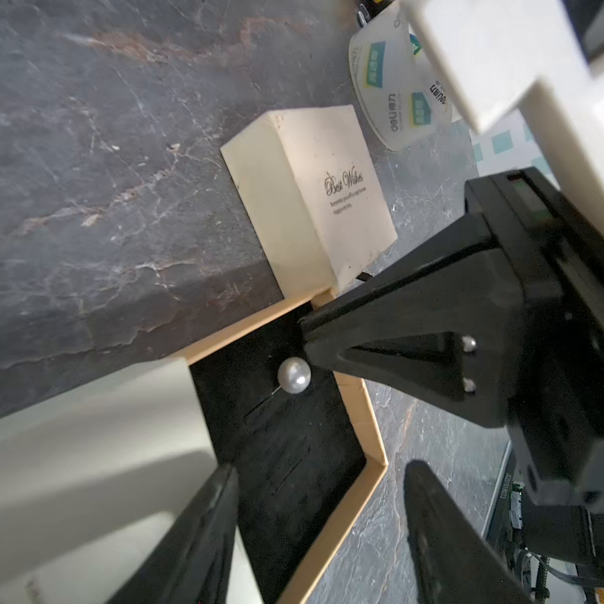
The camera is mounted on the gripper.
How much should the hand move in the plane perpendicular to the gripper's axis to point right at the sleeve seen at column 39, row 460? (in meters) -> Left 0.056 meters and up 0.029 meters
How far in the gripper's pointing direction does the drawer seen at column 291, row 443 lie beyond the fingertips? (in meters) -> 0.035 meters
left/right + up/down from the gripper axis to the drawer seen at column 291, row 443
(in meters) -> Left 0.011 meters and down 0.026 meters
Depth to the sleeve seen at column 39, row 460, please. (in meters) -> 0.068 meters
